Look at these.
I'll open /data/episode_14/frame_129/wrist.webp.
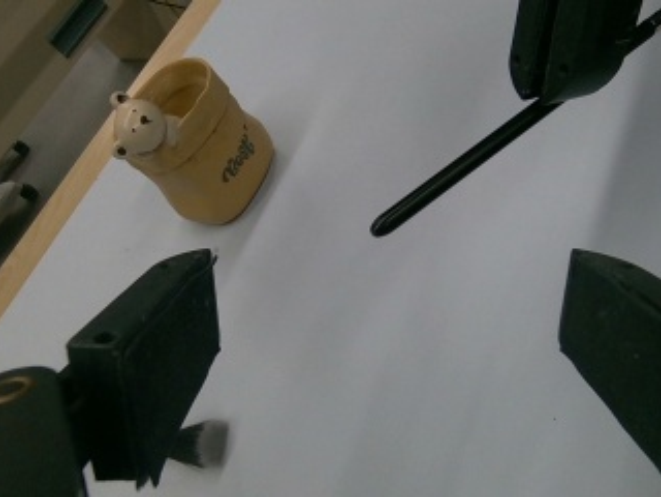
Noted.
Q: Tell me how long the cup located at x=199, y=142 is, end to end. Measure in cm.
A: 10.2
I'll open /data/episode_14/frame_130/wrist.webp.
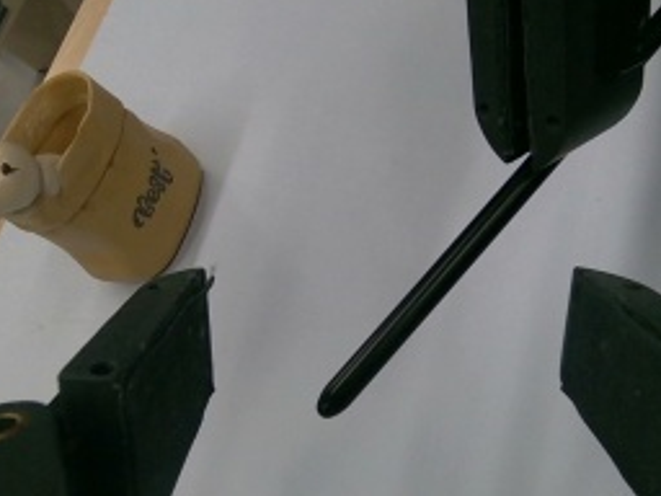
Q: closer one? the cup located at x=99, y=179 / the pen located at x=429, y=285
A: pen
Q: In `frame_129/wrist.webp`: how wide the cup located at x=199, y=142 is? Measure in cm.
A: 7.0
